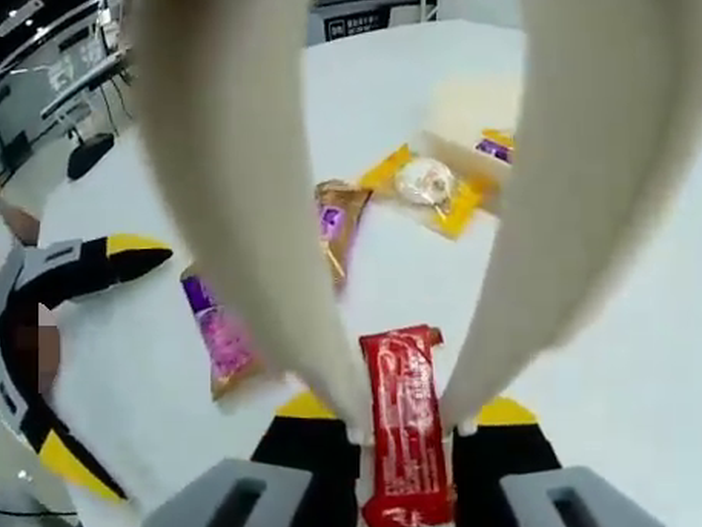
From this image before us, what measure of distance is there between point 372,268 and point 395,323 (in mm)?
37

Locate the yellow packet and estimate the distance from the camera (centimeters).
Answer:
(426, 188), 19.4 centimeters

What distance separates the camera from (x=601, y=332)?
0.426 feet

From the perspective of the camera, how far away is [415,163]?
20.5 centimetres

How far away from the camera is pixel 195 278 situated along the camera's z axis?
0.559 feet

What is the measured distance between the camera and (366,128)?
283mm

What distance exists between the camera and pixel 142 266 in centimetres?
19.3

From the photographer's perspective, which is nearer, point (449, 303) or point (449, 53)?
point (449, 303)

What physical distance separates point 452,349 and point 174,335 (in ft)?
0.492

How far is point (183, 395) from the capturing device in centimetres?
14.0

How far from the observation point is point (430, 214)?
19.7cm

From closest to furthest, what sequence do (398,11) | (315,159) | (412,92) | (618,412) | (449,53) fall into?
(618,412)
(315,159)
(412,92)
(449,53)
(398,11)

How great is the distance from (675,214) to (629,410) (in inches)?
7.81

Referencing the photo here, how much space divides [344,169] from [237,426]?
7.47 inches

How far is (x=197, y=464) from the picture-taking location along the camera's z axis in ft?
0.384

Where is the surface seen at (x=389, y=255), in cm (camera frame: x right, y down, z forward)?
(2.2, -0.4, 18.2)

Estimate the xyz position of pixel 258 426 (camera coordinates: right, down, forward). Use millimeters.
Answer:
(-43, 72, 129)

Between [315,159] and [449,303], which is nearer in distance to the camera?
[449,303]

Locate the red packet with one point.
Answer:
[404, 426]
